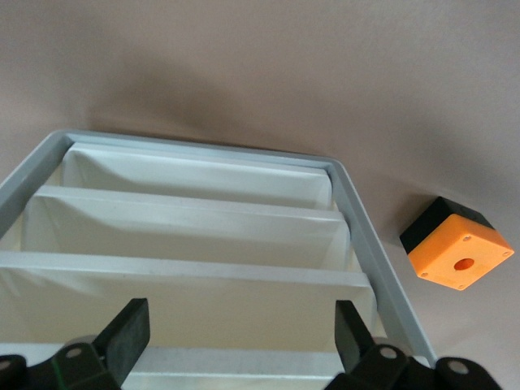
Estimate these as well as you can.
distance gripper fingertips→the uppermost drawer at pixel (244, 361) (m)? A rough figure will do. Approx. 0.02 m
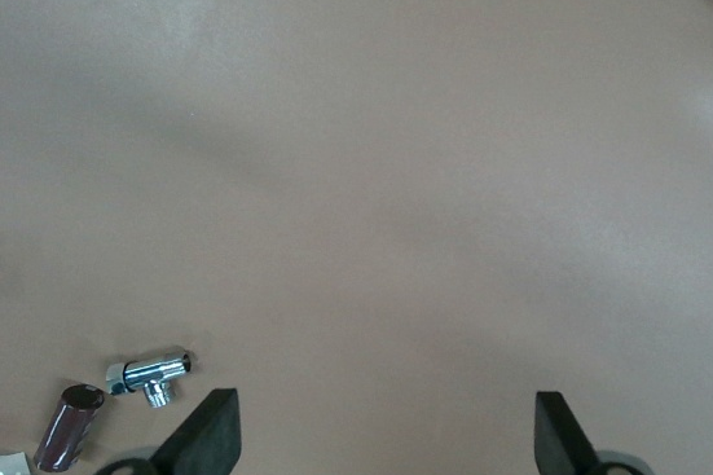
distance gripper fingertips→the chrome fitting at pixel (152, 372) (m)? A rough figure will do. Approx. 0.30 m
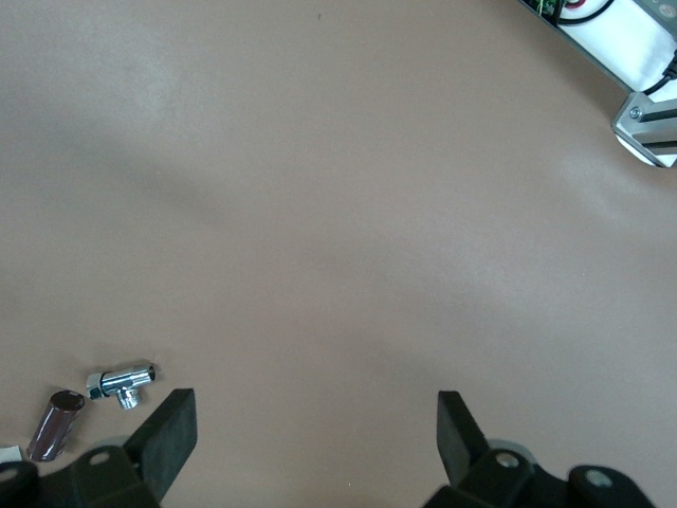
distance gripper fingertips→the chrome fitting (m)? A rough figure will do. Approx. 0.31 m
